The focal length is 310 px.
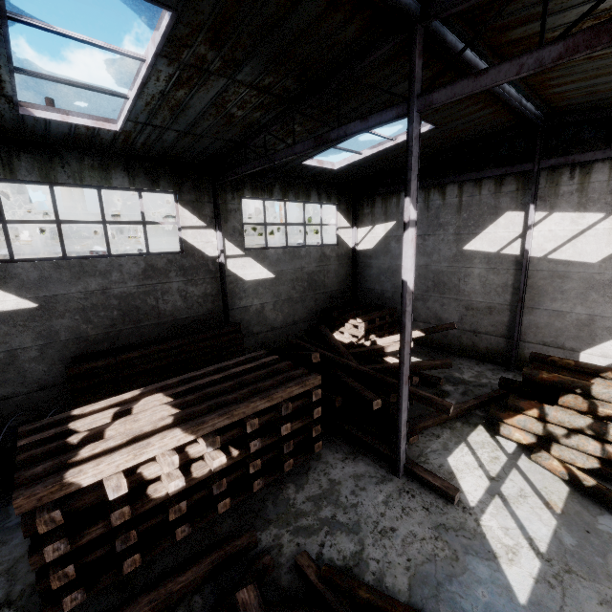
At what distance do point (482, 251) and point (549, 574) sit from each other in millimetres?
10098

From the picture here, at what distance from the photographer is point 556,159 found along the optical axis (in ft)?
32.1

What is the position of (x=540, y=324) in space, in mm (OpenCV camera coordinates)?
(8385, 666, 10930)

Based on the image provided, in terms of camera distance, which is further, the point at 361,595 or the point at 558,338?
the point at 558,338

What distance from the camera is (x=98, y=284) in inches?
367

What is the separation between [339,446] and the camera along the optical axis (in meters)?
7.79

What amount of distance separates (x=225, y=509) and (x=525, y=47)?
1054 centimetres

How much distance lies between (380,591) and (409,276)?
4.90 meters

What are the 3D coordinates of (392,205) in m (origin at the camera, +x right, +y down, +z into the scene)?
(4.12, -4.80, 14.57)

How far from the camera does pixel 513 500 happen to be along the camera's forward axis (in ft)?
19.8

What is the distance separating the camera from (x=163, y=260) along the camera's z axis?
10.4 m

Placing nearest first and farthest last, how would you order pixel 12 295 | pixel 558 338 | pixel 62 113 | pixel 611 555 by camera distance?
pixel 611 555 < pixel 62 113 < pixel 12 295 < pixel 558 338

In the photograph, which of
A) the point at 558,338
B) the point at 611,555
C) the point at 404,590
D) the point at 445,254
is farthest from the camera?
the point at 445,254

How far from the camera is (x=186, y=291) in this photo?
11.1 m

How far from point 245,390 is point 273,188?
922 cm

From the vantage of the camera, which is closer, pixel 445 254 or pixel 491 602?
pixel 491 602

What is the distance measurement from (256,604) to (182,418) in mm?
3096

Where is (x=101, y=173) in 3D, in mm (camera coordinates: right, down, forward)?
(-5994, -3889, 8984)

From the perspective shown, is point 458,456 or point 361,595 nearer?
point 361,595

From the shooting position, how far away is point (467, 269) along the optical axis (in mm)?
12500

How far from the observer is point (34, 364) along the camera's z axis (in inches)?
338

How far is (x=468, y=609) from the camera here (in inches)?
170

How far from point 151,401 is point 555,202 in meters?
13.2
